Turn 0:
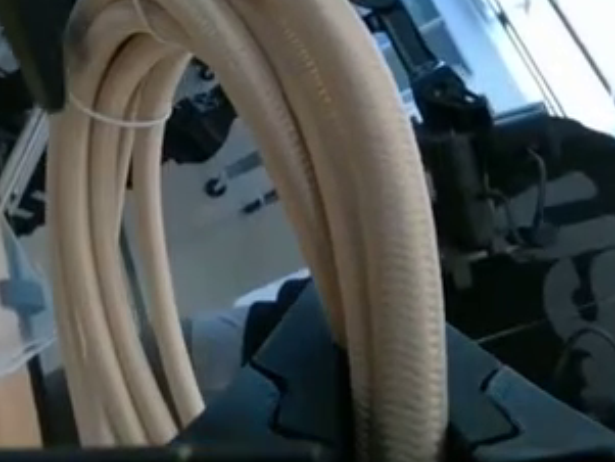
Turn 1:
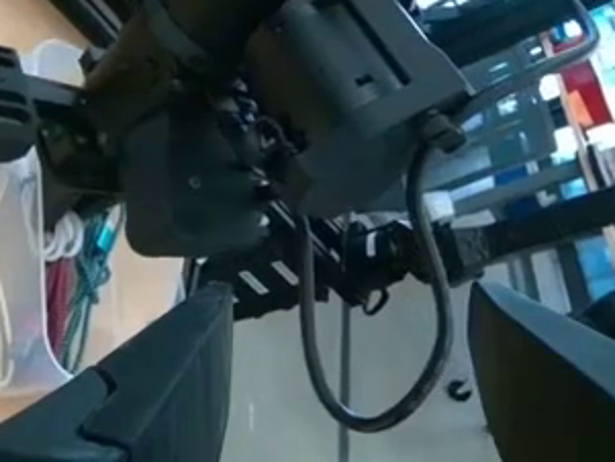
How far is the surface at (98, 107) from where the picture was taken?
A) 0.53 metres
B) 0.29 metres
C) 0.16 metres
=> B
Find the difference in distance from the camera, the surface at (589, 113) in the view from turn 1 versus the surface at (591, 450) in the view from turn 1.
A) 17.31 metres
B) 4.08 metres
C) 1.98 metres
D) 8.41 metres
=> B
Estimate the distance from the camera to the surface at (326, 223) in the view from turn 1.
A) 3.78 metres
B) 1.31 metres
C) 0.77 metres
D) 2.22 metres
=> C
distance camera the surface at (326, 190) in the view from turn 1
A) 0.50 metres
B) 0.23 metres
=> B
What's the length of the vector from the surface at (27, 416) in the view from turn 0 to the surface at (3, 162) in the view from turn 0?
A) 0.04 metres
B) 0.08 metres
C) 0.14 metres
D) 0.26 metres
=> D
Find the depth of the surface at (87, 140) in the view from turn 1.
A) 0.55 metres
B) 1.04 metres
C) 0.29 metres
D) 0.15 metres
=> C
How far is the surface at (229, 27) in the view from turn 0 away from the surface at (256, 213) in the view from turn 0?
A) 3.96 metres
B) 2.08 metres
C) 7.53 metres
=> A
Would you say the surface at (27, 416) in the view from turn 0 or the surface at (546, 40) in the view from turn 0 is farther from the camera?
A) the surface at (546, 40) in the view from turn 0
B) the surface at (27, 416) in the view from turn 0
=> A
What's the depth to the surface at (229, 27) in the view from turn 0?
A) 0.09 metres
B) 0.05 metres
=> A
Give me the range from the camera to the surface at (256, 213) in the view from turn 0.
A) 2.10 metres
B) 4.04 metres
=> B
